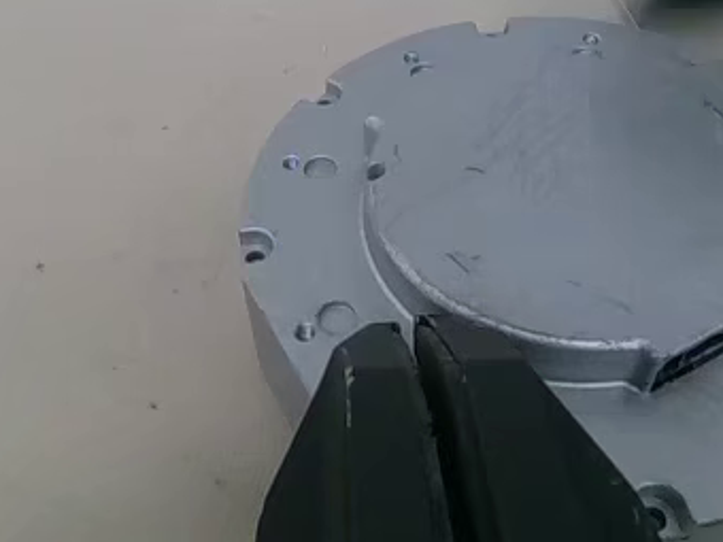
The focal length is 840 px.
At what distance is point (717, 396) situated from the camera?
10.5cm

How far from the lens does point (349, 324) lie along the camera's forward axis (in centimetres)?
11.1

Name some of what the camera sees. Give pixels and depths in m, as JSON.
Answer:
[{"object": "round silver-grey motor housing", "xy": [585, 249], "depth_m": 0.112}]

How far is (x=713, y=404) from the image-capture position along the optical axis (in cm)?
10.5

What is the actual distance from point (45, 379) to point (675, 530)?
0.311ft

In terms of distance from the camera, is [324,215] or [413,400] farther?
[324,215]

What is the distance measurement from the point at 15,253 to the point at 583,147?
9.8cm

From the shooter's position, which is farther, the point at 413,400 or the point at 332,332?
the point at 332,332

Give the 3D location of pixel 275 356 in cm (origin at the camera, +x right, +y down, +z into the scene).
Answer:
(-1.2, 1.2, 11.7)

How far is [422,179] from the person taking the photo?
0.393 feet

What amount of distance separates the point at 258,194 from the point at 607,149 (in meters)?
0.052

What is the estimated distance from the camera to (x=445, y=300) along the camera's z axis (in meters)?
0.107

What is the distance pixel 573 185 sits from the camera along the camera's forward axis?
4.71 inches

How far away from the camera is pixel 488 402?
7.5cm

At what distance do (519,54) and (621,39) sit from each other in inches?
0.70

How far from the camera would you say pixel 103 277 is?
14.6 centimetres

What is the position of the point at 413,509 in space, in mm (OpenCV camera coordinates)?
(4, 18, 65)
